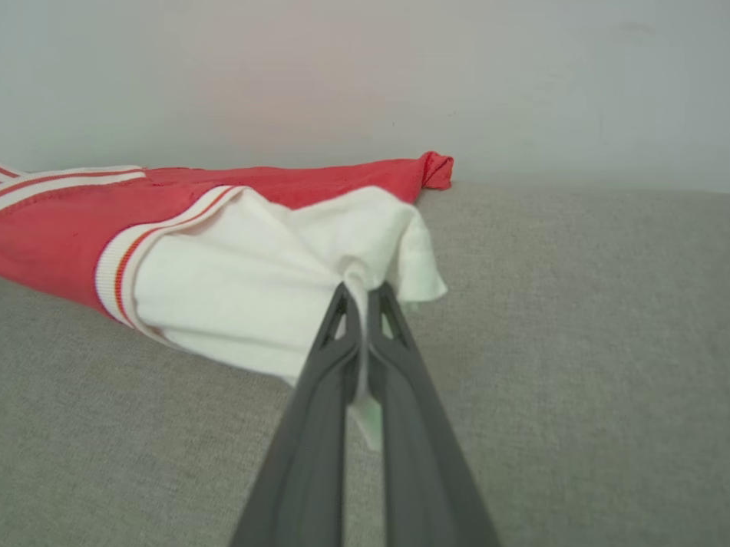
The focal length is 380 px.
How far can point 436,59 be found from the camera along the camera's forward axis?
0.400 metres

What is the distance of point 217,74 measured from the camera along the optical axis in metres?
0.462

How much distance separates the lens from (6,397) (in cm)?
23.6

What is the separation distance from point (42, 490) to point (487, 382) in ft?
0.835

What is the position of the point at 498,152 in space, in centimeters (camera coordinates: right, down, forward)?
(16.6, -15.2, 46.8)

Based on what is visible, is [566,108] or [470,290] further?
[566,108]

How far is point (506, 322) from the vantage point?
23.5 centimetres

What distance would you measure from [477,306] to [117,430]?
0.231 m

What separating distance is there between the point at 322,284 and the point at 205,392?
0.151m

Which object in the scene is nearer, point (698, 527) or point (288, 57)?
point (698, 527)

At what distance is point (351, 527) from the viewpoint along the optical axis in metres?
0.173

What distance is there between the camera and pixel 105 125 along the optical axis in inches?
22.16

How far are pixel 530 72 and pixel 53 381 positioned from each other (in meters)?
0.499

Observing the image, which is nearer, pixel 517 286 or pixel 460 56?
pixel 517 286

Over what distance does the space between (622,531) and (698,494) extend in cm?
4.3

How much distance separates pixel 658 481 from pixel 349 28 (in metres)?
0.450

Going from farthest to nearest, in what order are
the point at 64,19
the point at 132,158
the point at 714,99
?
the point at 132,158 → the point at 64,19 → the point at 714,99

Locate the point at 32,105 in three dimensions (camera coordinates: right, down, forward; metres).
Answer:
(-0.529, -0.268, 0.562)

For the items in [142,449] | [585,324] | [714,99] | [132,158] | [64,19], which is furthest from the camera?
[132,158]

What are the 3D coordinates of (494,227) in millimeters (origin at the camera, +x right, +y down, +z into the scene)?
(101, -36, 295)

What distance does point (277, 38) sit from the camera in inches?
16.36

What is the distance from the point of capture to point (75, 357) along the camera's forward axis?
0.249 meters

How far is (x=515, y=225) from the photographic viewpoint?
29.5 cm
